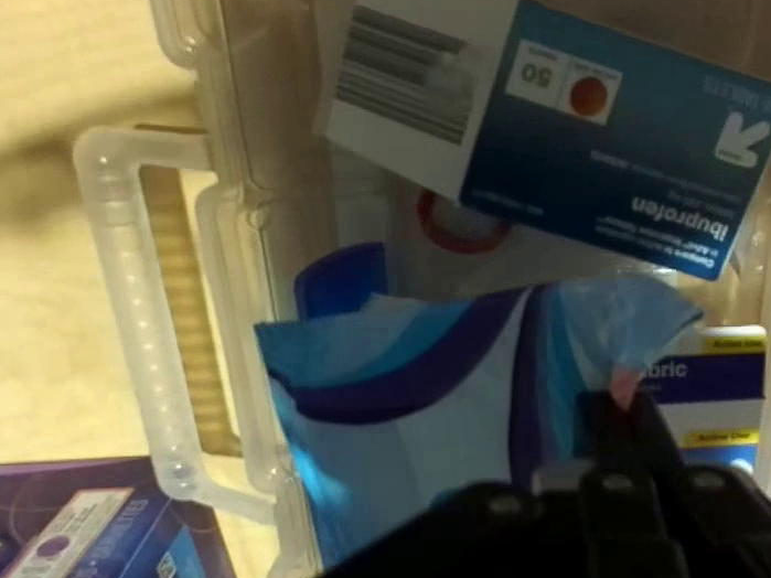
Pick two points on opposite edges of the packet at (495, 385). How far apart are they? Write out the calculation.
Actual size ≈ 9.3 cm
Edges: (287, 448), (692, 326)
Size in the image = √((692 − 287)² + (448 − 326)²) = 423 px
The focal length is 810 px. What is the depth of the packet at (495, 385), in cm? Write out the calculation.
Distance = focal length × actual size ÷ size in the image = 810 × 9.3 ÷ 423 = 17.8 cm
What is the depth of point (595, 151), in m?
0.20
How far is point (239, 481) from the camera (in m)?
0.30
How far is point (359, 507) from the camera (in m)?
0.18
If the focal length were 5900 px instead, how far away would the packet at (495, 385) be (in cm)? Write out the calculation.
Distance = focal length × actual size ÷ size in the image = 5900 × 9.3 ÷ 423 = 129.7 cm
